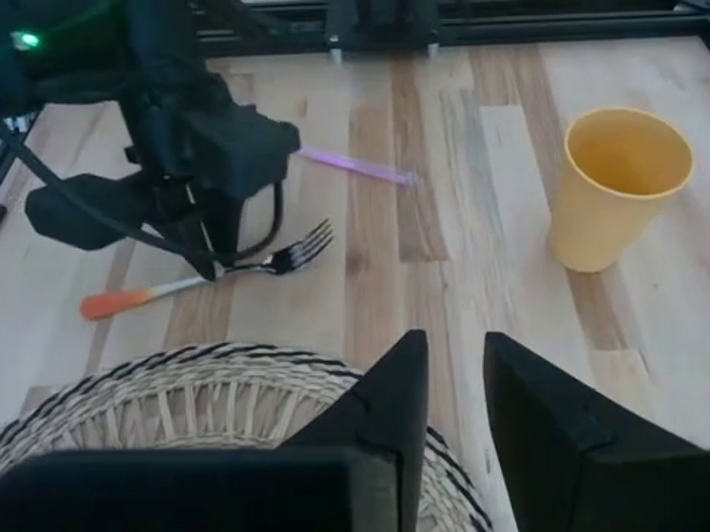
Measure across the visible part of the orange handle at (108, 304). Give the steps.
True span ≈ 5.3 cm
Endpoints: (80, 310), (151, 297)
Span in pixels = √((151 − 80)² + (310 − 297)²) = 72 px
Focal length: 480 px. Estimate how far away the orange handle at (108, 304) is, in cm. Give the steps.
Distance = focal length × true span / span in pixels = 480 × 5.3 / 72 = 35.3 cm
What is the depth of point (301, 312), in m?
0.356
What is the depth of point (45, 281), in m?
0.372
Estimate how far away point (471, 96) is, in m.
0.483
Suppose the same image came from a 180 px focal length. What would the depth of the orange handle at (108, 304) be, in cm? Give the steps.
Distance = focal length × true span / span in pixels = 180 × 5.3 / 72 = 13.2 cm
